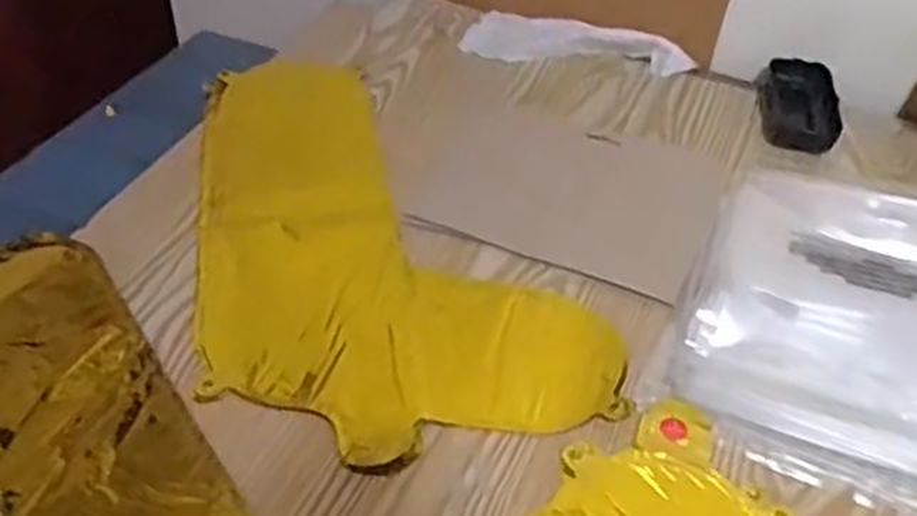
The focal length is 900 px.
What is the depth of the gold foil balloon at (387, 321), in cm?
62.2
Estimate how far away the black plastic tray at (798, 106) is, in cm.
73.2
